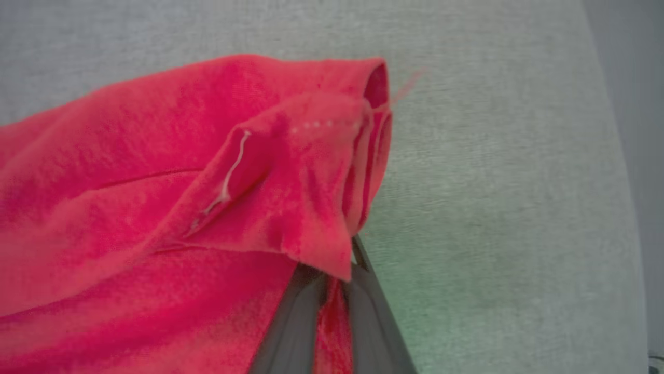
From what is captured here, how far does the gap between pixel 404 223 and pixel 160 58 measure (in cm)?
15.5

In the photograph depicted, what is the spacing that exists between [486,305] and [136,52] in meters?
0.225

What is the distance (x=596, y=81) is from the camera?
0.498 ft

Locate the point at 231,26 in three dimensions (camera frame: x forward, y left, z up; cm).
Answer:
(14.0, 5.5, 8.8)

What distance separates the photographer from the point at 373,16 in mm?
145

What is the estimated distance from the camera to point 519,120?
0.462 ft

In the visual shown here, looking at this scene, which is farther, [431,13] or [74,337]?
[431,13]

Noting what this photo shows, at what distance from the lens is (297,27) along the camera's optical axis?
5.58 inches

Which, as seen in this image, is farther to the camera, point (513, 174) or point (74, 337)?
point (513, 174)

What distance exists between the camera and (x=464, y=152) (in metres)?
0.136

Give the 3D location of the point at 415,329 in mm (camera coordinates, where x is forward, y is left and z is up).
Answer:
(123, -41, -69)

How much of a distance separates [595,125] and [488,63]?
7.5 cm

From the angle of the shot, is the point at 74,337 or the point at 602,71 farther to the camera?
the point at 602,71

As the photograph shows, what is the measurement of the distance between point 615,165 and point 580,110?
38 millimetres

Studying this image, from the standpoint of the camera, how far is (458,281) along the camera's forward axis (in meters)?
0.127

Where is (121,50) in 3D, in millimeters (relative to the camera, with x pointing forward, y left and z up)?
(134, 113, 73)

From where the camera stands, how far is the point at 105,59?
0.436 feet

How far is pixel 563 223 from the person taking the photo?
0.135m

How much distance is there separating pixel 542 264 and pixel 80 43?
27.5 cm

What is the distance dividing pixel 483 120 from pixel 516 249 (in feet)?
0.230

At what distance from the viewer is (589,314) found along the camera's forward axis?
0.428 feet
